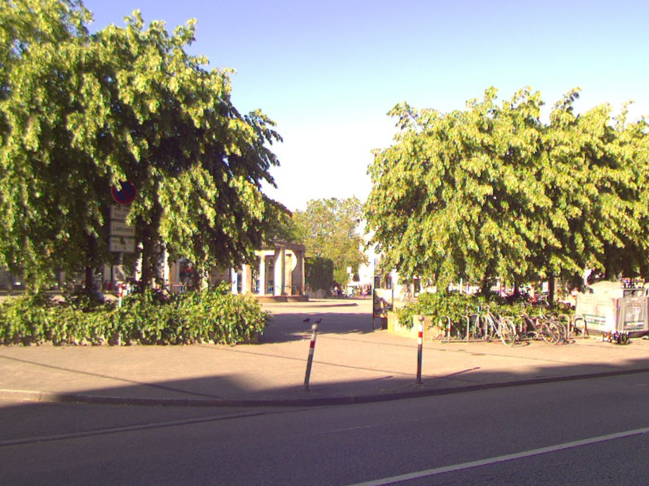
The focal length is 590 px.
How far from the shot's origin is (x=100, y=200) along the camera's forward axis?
13380 mm

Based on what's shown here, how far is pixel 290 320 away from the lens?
65.3ft

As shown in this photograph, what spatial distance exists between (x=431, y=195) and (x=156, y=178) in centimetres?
719

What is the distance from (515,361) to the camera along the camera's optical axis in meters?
11.4

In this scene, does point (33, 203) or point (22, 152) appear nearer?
point (22, 152)

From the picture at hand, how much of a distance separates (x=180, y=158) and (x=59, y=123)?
8.53 ft

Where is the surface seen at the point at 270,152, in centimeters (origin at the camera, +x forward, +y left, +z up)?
(1507, 135, 217)

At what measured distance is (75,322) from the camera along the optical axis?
43.6 ft

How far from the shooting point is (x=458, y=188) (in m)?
15.6

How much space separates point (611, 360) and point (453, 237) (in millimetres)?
5297

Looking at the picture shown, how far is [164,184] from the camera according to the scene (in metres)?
13.2

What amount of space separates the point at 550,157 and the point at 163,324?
37.6 ft

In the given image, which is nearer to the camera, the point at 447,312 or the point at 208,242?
the point at 208,242

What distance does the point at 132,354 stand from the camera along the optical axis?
37.6 feet

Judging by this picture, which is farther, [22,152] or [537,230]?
[537,230]

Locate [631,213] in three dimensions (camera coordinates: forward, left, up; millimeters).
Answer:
(18224, -9595, 883)

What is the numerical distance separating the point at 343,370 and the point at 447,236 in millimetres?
8326

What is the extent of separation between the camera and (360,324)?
18.7 m

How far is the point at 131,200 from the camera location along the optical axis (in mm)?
13401

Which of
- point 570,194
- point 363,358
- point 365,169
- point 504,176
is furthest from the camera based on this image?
point 365,169

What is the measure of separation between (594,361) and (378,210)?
809 centimetres

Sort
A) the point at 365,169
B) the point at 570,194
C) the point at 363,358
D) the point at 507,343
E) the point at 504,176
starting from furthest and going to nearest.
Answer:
the point at 365,169
the point at 570,194
the point at 504,176
the point at 507,343
the point at 363,358

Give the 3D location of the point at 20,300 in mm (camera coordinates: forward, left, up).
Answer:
(13706, 6977, -1274)
